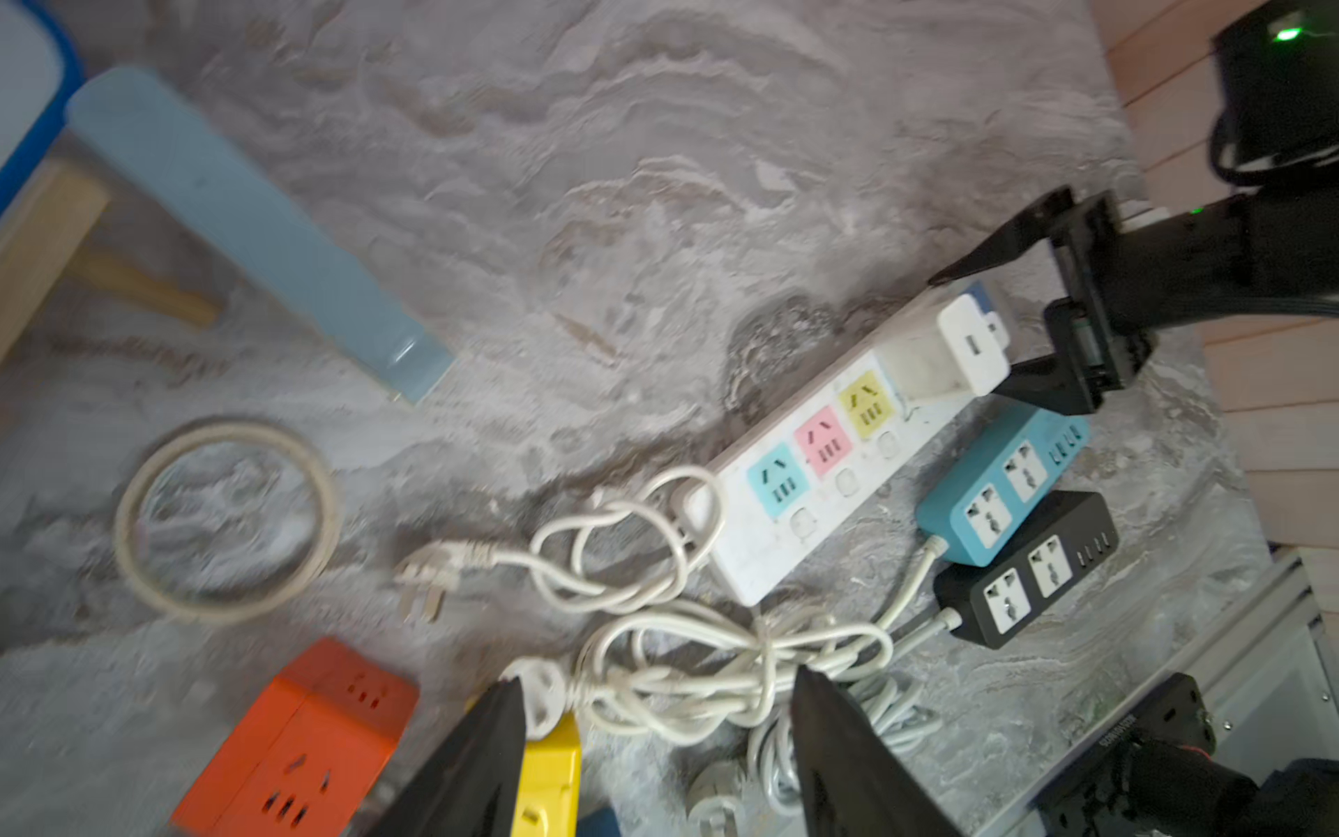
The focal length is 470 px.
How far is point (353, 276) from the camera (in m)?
0.211
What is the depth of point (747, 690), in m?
0.293
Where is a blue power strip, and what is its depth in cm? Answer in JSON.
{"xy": [1011, 466], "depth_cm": 35.4}
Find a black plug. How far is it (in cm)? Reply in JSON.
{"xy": [1062, 542], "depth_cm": 36.1}
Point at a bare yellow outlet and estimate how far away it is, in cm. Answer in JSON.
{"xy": [867, 402], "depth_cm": 32.0}
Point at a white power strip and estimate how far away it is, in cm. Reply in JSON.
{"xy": [806, 466], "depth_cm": 30.3}
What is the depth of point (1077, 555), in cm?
36.3
